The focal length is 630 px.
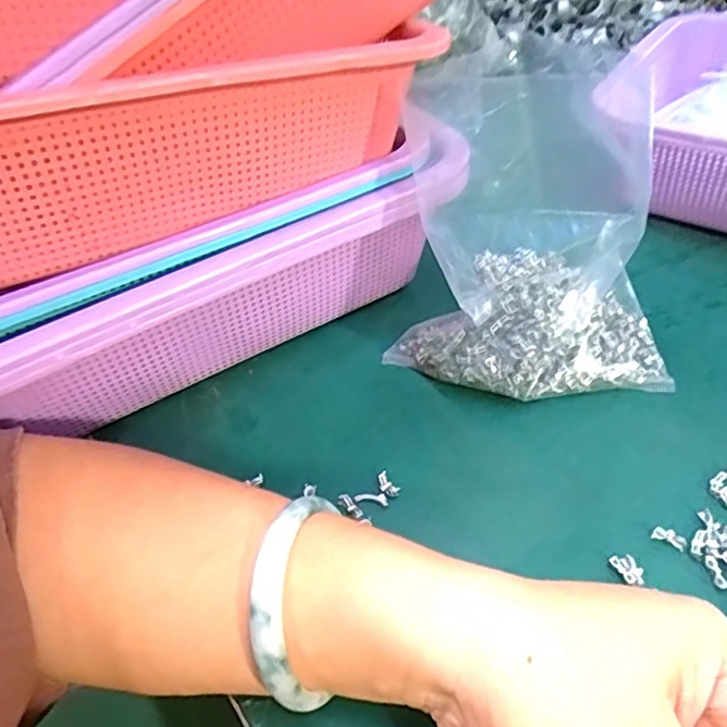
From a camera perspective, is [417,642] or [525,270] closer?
[417,642]

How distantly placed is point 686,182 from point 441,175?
0.530 ft

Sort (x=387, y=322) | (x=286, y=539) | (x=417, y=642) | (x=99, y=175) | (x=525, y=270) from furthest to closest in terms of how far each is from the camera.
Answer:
(x=387, y=322) → (x=525, y=270) → (x=99, y=175) → (x=286, y=539) → (x=417, y=642)

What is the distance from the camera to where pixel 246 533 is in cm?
21.2

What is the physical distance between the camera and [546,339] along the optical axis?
309 millimetres

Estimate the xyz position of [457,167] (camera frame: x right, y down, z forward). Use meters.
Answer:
(0.049, -0.102, 0.327)

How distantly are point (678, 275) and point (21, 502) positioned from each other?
37.3cm

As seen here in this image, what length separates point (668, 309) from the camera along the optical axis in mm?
368

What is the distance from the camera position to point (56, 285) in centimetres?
25.5

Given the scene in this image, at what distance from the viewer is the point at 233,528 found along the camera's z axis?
214 millimetres

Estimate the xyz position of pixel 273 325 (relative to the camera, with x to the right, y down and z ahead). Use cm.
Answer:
(-5.0, -2.1, 34.8)

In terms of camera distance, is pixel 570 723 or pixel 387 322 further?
pixel 387 322

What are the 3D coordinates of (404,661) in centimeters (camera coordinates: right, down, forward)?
(1.2, 8.5, 18.0)

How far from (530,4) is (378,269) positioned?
1.639 ft

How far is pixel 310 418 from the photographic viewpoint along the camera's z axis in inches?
12.96

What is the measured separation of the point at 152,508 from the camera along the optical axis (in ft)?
0.734

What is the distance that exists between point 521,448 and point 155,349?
0.599 ft

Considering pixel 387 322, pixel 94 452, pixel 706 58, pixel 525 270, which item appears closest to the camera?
pixel 94 452

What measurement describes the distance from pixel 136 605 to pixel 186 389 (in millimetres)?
156

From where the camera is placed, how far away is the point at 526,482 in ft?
0.966

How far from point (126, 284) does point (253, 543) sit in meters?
0.129

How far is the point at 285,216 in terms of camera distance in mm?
287

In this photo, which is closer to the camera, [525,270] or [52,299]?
[52,299]
